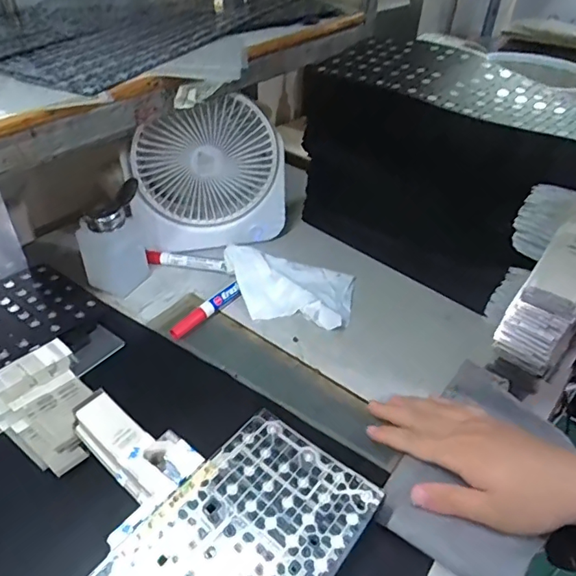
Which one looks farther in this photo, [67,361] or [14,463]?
[67,361]

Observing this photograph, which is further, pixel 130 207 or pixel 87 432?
pixel 130 207

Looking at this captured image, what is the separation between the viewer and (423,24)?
125.6 centimetres

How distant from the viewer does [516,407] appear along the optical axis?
43.9 centimetres

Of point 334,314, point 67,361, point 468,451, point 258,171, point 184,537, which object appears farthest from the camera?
point 258,171

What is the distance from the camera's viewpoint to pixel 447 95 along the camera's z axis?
47.5cm

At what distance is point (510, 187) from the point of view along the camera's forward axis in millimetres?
449

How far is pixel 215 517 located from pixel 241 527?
0.02 meters

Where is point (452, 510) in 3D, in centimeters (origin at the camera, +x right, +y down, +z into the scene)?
(12.4, 16.8, 37.0)

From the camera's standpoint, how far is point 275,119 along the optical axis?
3.280ft

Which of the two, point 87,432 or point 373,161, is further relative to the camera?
point 373,161

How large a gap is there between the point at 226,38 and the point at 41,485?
0.43 metres

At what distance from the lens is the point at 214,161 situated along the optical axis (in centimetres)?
57.4

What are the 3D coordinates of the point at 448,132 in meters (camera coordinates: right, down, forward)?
(0.152, -0.148, 0.464)

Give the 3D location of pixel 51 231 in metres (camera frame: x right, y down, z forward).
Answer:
(-0.324, -0.078, 0.669)

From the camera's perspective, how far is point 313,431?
44.1 centimetres

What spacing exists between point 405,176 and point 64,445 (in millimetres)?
425

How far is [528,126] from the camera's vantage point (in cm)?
42.0

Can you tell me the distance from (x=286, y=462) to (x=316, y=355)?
0.484 ft

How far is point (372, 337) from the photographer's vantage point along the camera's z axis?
0.53 meters

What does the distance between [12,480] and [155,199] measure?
336mm

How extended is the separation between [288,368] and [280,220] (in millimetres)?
227

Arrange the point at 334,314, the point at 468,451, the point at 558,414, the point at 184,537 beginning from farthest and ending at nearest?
the point at 558,414, the point at 334,314, the point at 468,451, the point at 184,537
